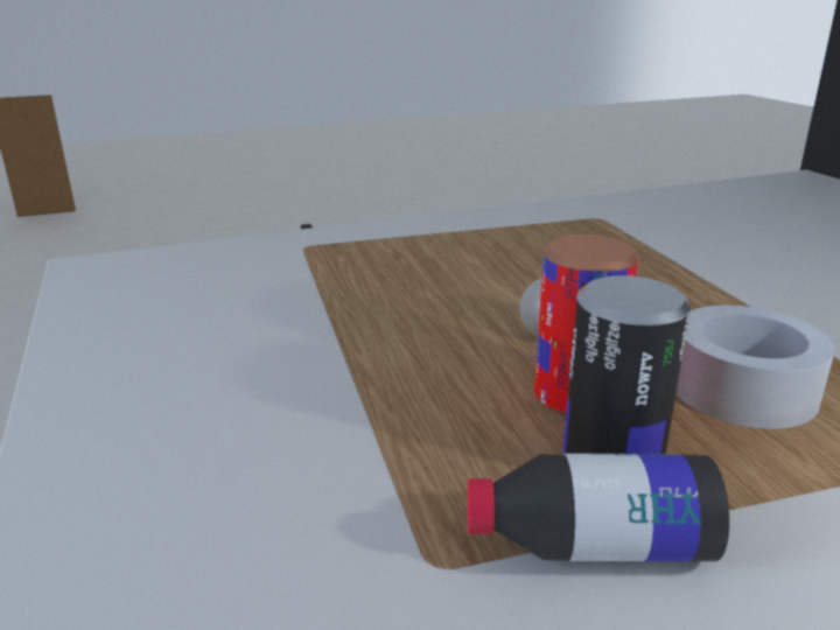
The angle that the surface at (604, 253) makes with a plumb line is 90°.
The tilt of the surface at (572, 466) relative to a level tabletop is 2°.
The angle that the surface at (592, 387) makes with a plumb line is 0°.
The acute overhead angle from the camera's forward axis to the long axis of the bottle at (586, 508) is 89°.
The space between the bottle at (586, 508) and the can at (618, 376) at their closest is 2.0 centimeters.
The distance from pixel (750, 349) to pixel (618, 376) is 22.8 centimeters.
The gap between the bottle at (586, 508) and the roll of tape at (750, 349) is 11.7 centimeters.
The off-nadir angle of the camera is 65°.
